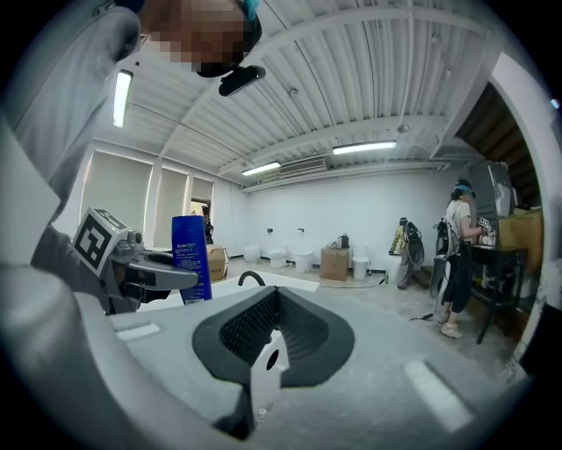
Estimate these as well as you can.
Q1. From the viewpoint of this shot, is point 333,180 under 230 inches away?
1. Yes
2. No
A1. 1

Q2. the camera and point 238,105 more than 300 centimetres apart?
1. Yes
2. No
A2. 2

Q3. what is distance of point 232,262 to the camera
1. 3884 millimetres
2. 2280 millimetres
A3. 1

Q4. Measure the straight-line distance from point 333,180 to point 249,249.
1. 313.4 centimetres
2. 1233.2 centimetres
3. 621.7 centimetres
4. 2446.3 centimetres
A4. 1

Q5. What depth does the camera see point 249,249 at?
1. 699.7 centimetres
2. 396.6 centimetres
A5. 2

